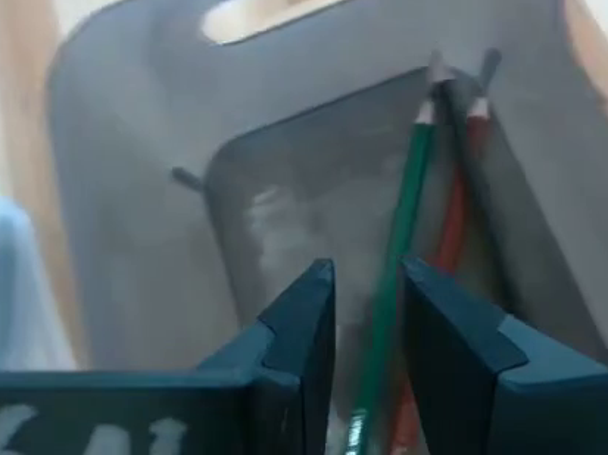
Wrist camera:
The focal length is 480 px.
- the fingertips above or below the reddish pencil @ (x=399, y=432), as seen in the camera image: above
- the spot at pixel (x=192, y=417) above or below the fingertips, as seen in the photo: below
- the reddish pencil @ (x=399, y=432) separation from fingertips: 86 mm
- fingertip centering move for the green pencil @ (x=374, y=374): right by 10 mm, then down by 64 mm
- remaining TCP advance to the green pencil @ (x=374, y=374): 42 mm
